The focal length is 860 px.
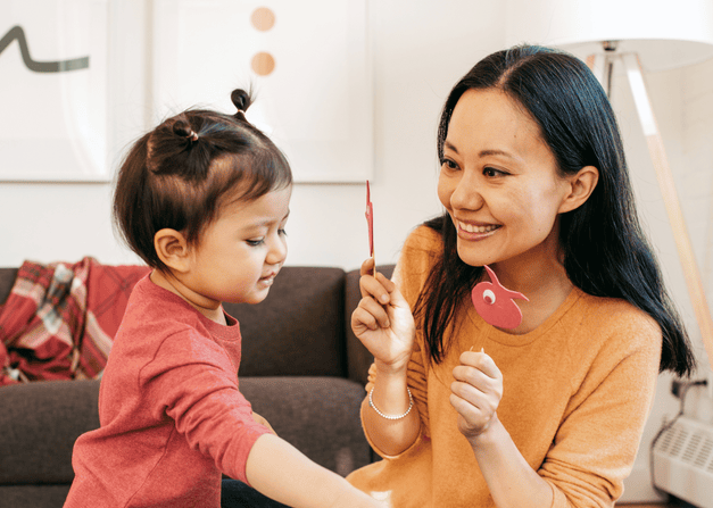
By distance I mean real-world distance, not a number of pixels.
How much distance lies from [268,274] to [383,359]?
202 millimetres

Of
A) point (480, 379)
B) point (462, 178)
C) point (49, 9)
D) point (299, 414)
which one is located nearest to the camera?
point (480, 379)

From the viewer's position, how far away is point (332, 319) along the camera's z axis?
9.27 feet

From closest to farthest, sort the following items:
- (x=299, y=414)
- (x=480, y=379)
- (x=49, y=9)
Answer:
(x=480, y=379) < (x=299, y=414) < (x=49, y=9)

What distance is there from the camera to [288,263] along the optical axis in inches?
125

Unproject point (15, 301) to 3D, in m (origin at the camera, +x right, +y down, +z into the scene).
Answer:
(-1.09, 0.15, 2.67)

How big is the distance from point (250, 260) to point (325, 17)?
238 cm

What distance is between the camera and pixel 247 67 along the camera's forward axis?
124 inches

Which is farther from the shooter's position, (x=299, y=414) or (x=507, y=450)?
(x=299, y=414)

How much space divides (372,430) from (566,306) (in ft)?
1.02

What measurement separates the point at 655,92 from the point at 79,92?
211cm

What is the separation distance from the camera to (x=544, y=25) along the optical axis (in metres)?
2.41

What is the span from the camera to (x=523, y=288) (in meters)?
1.22

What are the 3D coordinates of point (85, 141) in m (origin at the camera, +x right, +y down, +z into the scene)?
(-0.98, -0.41, 3.07)

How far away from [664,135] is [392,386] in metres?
2.48

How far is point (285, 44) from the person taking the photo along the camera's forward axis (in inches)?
125

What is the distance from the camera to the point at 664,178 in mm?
2534

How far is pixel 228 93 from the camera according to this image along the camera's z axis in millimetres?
3138

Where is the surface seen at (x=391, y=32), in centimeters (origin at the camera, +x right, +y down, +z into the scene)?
(13, -82, 326)

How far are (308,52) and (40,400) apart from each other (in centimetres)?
167

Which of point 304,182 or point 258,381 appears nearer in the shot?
point 258,381

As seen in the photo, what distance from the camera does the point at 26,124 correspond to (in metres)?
3.03

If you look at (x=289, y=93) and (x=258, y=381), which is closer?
(x=258, y=381)
